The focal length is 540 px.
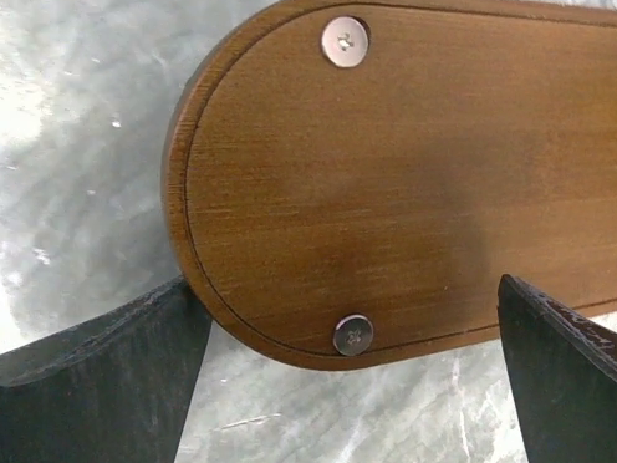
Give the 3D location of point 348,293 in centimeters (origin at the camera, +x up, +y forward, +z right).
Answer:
(-1.6, 14.3, 1.1)

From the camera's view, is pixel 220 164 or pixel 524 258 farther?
pixel 524 258

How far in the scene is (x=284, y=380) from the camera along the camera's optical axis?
0.175 m

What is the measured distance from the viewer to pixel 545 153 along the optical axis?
0.152 m

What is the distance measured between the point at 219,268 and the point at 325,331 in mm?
34

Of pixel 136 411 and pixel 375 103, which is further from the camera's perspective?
pixel 375 103

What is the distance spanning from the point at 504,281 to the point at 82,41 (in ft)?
0.403

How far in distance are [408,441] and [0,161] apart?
158mm

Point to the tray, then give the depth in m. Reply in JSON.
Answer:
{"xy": [498, 158], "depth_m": 0.147}

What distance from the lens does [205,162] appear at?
0.406 feet

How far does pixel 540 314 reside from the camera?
10.8 cm

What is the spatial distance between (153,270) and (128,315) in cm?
4.3

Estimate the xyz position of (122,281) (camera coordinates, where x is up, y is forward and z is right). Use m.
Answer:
(-0.014, 0.152, -0.049)

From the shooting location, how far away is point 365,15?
126mm

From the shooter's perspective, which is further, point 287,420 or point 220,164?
point 287,420

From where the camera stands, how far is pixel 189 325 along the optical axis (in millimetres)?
134

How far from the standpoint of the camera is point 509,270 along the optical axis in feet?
0.522

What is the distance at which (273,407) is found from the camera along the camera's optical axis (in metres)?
0.176
